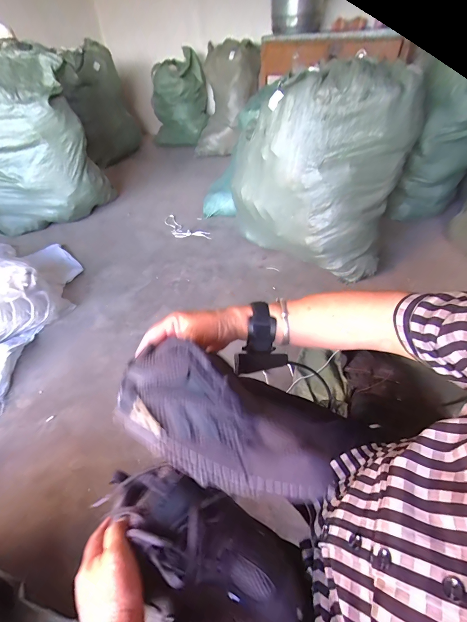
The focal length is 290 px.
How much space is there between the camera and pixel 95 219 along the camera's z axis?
6.844ft

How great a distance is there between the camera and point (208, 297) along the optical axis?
1.340 metres

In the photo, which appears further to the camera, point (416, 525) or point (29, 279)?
point (29, 279)

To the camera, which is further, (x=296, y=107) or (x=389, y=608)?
(x=296, y=107)

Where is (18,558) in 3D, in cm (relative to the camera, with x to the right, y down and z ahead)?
(-48.3, 55.7, 64.7)

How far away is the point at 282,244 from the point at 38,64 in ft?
5.145

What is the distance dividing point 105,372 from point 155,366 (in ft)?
2.761

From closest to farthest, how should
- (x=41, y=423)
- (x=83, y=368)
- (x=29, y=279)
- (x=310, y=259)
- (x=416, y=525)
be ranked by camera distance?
1. (x=416, y=525)
2. (x=41, y=423)
3. (x=83, y=368)
4. (x=29, y=279)
5. (x=310, y=259)

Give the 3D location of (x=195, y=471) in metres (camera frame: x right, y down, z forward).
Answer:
(-0.030, 0.130, 0.233)

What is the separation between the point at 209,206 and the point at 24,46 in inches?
49.27

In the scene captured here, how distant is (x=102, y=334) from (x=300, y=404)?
939 millimetres

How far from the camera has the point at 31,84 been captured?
152.2cm

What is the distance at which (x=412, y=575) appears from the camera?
8.00 inches

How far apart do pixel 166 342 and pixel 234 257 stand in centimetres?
142.5

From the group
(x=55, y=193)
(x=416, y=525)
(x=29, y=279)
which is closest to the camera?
(x=416, y=525)

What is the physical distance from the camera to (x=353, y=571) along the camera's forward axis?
26.8 centimetres

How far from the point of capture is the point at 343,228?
1309 millimetres

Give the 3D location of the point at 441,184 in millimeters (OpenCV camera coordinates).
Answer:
(1310, -794, 1813)

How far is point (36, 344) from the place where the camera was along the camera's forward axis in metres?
1.171

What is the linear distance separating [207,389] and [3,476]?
0.886 metres

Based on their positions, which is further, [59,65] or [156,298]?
[59,65]

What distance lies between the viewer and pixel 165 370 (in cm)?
27.4

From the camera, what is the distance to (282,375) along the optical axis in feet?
3.351
